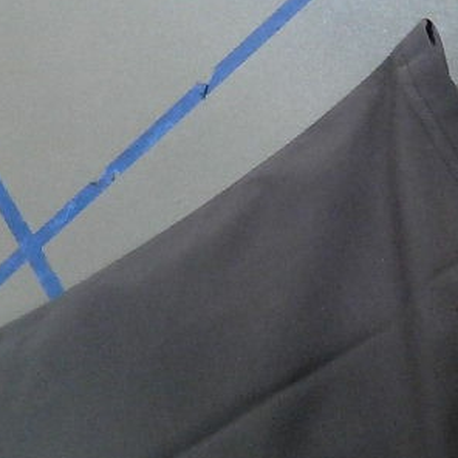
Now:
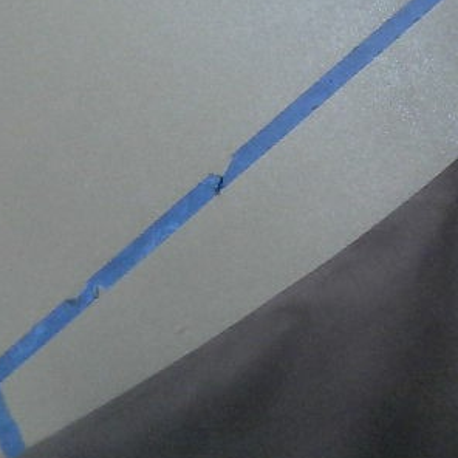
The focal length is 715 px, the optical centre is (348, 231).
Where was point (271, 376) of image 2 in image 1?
[245, 229]
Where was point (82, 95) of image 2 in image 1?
[95, 23]
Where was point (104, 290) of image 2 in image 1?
[119, 174]
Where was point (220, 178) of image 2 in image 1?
[206, 86]
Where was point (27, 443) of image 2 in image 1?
[65, 288]
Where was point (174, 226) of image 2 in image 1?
[170, 123]
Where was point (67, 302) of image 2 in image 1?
[91, 184]
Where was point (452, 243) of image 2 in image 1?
[376, 128]
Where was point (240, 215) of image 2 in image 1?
[221, 113]
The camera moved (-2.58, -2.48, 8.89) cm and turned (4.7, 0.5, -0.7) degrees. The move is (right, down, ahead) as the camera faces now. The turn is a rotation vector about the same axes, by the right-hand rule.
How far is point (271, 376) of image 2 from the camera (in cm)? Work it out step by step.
Match in image 1: (245, 229)
Lens distortion: small
With the camera's turn undone = (245, 229) rotated by (-4.7, -0.5, 0.7) degrees = (238, 287)
Shift in y = 287 - 376 = -89 px
Pixels from centre = 287 - 231 = 56 px
Depth = (focal length × move down - pixels from centre × move ahead) / shift = (715 × (-2.48) - 56 × 8.89) / (-89) = (-1773.2 - 497.84) / (-89) = -2271.04 / (-89) = 25.5 cm
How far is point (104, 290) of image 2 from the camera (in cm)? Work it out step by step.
Match in image 1: (119, 174)
Lens distortion: small
With the camera's turn undone = (119, 174) rotated by (-4.7, -0.5, 0.7) degrees = (113, 230)
Shift in y = 230 - 290 = -60 px
Pixels from centre = 230 - 231 = -1 px
Depth = (focal length × move down - pixels from centre × move ahead) / shift = (715 × (-2.48) - (-1) × 8.89) / (-60) = (-1773.2 - (-8.89)) / (-60) = -1764.31 / (-60) = 29.4 cm
